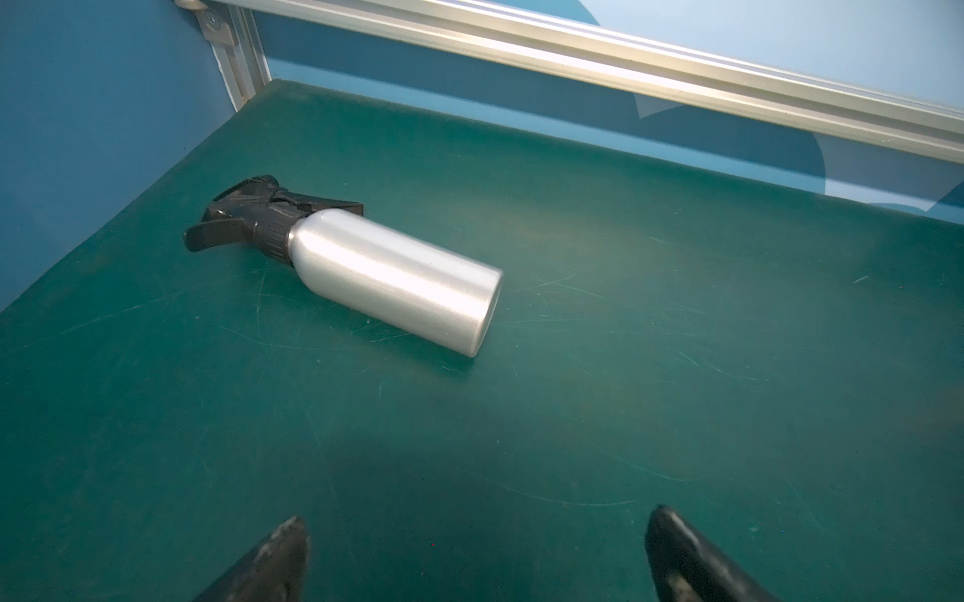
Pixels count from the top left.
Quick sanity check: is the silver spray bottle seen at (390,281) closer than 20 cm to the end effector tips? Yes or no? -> Yes
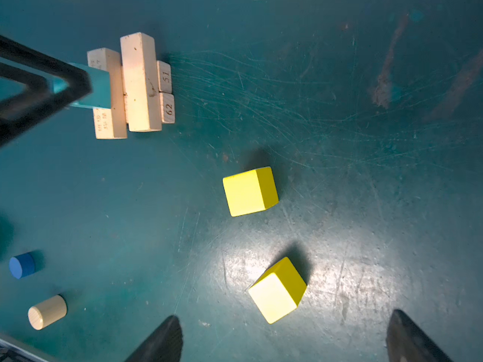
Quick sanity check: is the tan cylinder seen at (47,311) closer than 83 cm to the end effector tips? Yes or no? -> Yes
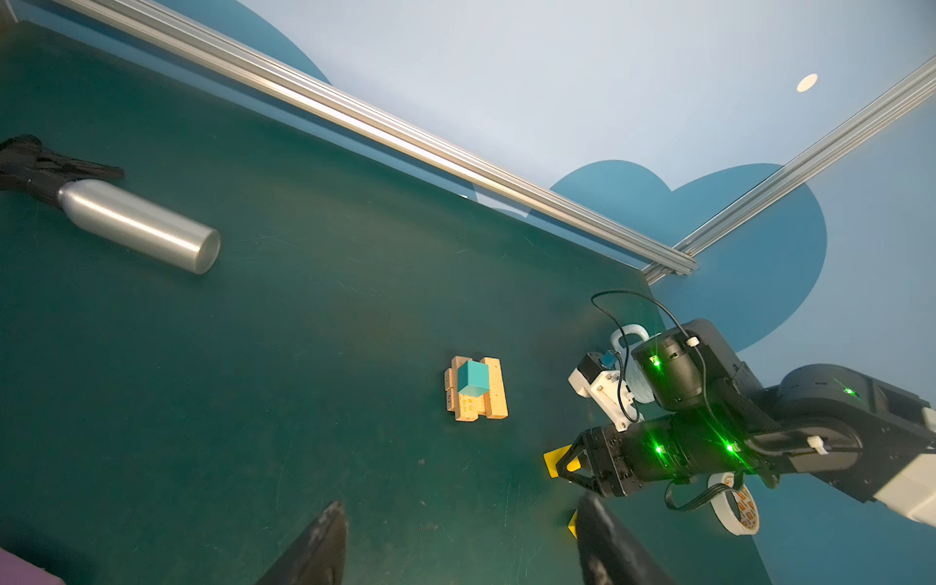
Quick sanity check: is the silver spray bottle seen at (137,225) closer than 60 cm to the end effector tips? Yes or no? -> Yes
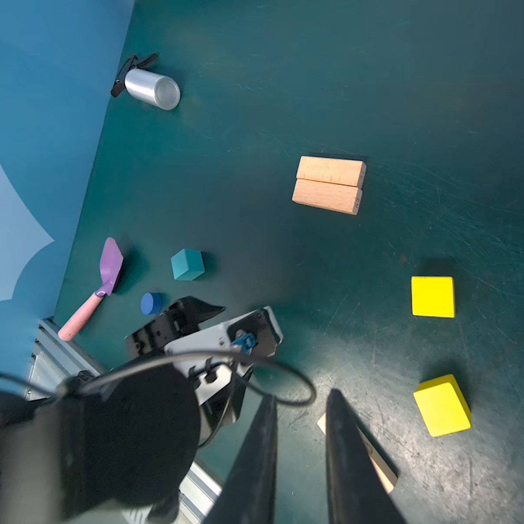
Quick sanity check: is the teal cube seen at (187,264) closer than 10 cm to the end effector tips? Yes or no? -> No
